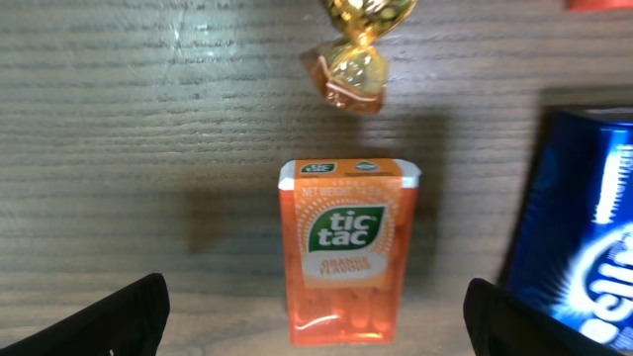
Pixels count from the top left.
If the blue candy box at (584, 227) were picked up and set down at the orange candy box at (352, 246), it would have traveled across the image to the left.
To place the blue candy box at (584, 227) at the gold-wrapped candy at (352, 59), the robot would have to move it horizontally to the left in the image.
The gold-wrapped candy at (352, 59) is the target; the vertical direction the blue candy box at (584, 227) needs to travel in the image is up.
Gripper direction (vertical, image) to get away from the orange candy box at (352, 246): down.
